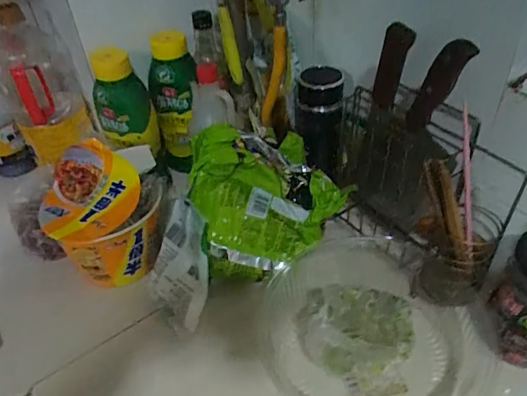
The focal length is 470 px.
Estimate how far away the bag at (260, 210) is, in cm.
60.0
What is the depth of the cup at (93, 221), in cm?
64.6
